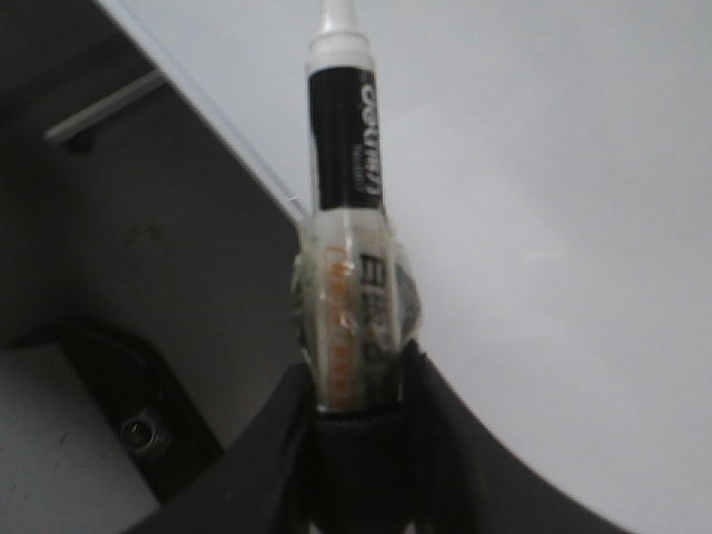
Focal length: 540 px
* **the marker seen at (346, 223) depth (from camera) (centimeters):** 11.1
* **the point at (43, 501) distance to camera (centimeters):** 57.1
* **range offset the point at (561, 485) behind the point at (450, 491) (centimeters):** 23.5
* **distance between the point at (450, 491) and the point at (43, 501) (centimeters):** 64.8
